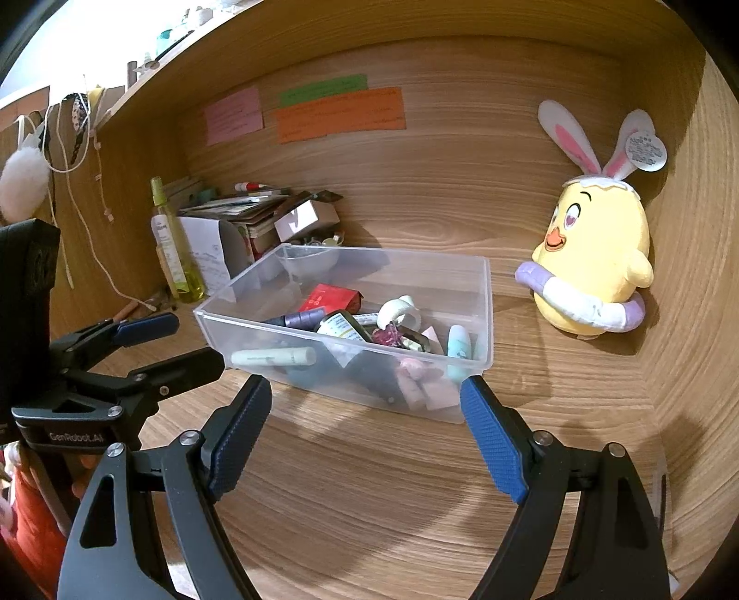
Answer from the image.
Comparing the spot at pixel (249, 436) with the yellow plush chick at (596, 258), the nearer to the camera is the spot at pixel (249, 436).
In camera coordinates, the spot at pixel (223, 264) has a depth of 14.6 inches.
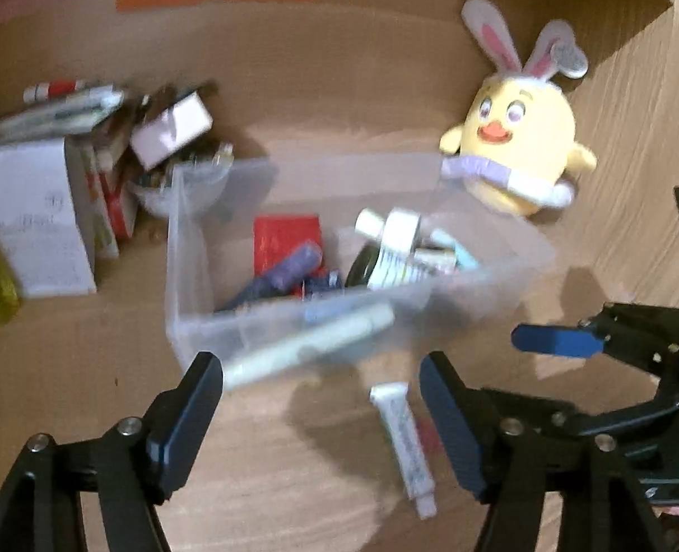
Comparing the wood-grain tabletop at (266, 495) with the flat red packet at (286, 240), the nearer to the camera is the wood-grain tabletop.
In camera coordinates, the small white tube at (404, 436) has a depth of 7.0 inches.
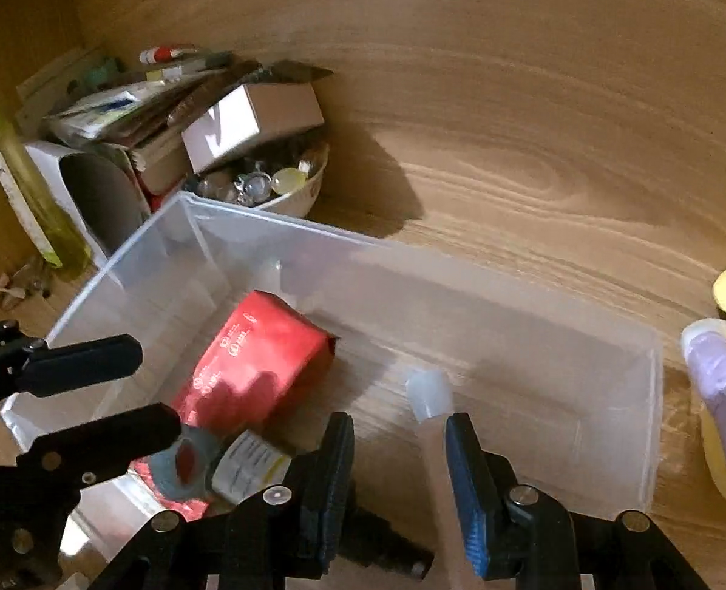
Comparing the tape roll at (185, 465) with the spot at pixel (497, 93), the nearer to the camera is the tape roll at (185, 465).
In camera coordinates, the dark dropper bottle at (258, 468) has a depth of 5.3 inches.
